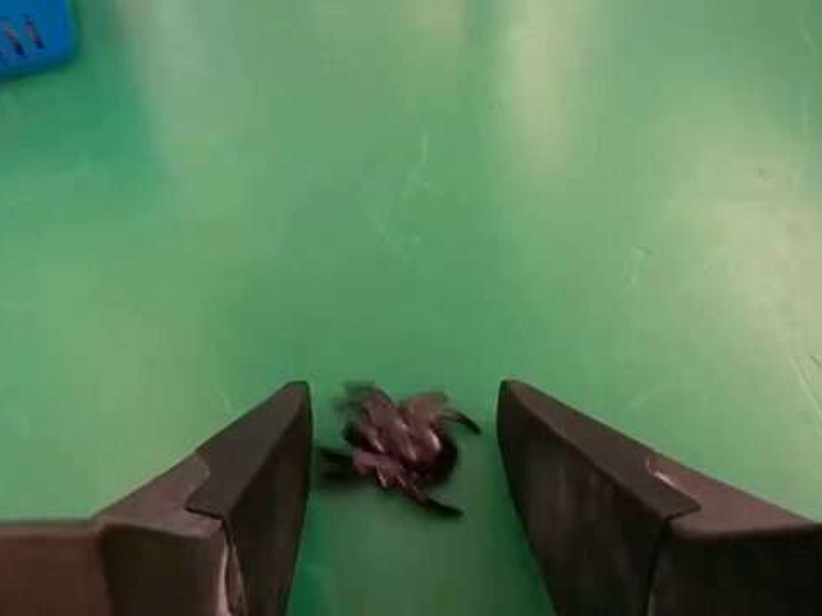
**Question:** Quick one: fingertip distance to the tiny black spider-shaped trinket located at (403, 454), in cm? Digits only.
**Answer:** 0.9

